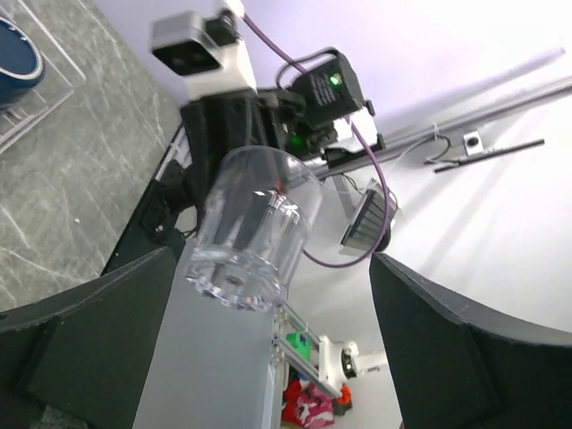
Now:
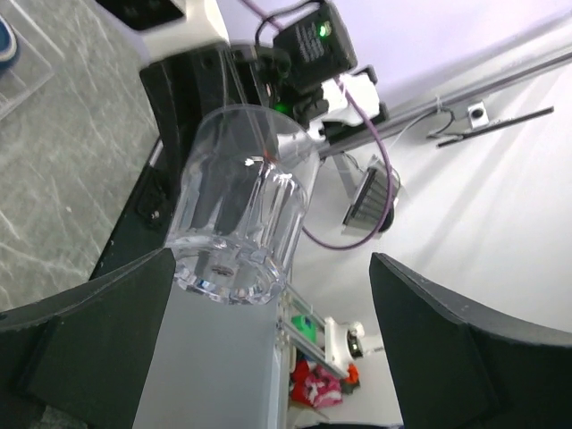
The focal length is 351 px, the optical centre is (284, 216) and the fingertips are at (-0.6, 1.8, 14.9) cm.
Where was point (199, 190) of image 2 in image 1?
[222, 214]
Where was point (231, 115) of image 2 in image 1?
[252, 153]
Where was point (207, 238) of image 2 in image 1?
[225, 253]
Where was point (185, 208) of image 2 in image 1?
[209, 227]
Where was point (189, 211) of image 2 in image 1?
[212, 230]
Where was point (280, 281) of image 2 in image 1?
[280, 294]
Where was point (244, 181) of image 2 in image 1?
[257, 209]
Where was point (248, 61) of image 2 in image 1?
[270, 107]
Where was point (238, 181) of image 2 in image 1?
[253, 209]
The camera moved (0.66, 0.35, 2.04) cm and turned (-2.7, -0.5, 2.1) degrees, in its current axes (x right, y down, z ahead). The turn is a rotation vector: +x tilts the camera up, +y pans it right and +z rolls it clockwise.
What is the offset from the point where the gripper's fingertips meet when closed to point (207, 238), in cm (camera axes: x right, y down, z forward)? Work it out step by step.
Same point in image 1: (225, 253)
Lens distortion: small
Without the rotation = (225, 253) rotated by (2.7, 0.5, -2.1) degrees = (229, 238)
Parallax in x = 229 - 207 = 22 px
Pixels from centre = 229 - 284 = -55 px
Depth = (focal length * move right - pixels from centre * move ahead) / parallax = (351 * 0.66 - (-55) * 2.04) / 22 = (231.66 - (-112.2)) / 22 = 343.86 / 22 = 15.6 cm
Right of the camera = (x - centre x) * depth / focal length = (207 - 284) * 15.6 / 351 = -3.4 cm
Down from the camera = (y - centre y) * depth / focal length = (238 - 216) * 15.6 / 351 = 1.0 cm
From the fingertips = (right, down, depth) - fingertips = (-3.4, 1.0, 15.6) - (-0.6, 1.8, 14.9) = (-2.8, -0.8, 0.7) cm
Between the fingers? maybe
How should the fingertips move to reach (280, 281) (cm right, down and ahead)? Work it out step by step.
Same point in image 1: (280, 294)
Lens distortion: small
Without the rotation = (280, 294) rotated by (2.7, 0.5, -2.1) degrees = (286, 277)
Parallax in x = 286 - 280 = 6 px, too small to triangulate
Depth ~ 17.8 cm
Right of the camera = (x - centre x) * depth / focal length = (280 - 284) * 17.8 / 351 = -0.2 cm
Down from the camera = (y - centre y) * depth / focal length = (281 - 216) * 17.8 / 351 = 3.3 cm
From the fingertips = (right, down, depth) - fingertips = (-0.2, 3.3, 17.8) - (-0.6, 1.8, 14.9) = (0.4, 1.5, 2.9) cm
Between the fingers? no
